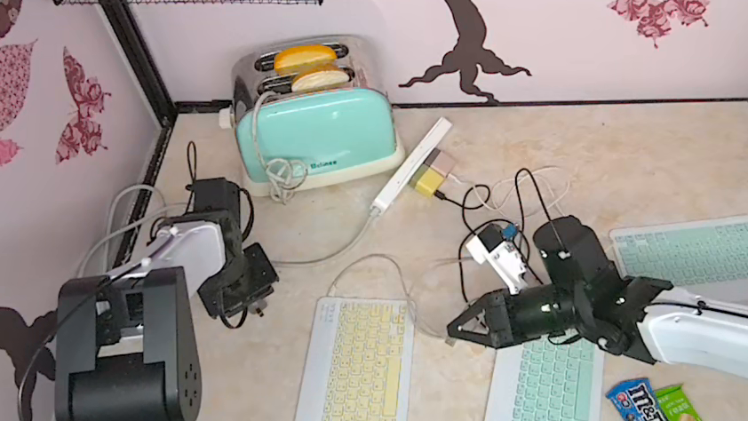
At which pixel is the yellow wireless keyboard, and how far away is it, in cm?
(352, 410), 87.0 cm
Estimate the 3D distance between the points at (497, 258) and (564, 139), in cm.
45.9
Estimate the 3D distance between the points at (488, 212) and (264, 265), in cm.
37.5
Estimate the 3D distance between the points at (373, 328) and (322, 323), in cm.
7.4
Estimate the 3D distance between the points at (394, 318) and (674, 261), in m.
0.446
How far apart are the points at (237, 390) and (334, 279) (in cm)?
21.0
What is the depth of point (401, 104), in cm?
125.6
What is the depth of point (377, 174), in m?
1.111
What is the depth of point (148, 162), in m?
1.216
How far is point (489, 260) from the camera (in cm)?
78.4
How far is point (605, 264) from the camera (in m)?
0.697
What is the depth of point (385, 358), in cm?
91.2
